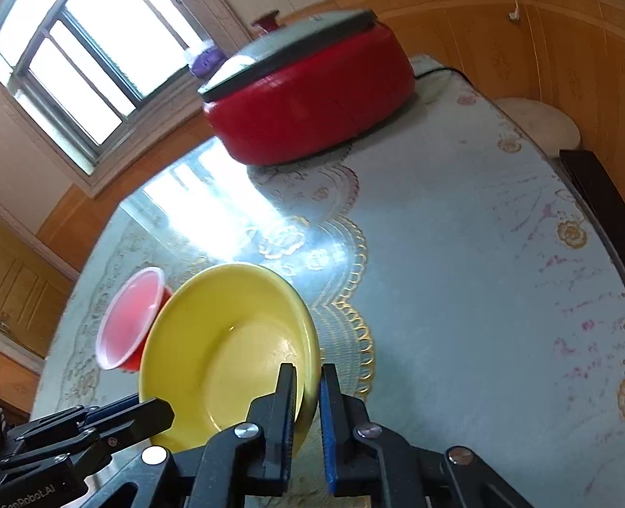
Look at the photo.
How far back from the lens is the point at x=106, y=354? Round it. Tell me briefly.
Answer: The camera is separated from the point at x=106, y=354 by 24 centimetres.
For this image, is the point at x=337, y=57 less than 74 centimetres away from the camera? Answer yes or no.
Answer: Yes
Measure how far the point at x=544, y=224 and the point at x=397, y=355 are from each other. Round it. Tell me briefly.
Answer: From the point at x=544, y=224 to the point at x=397, y=355 it is 15 centimetres.
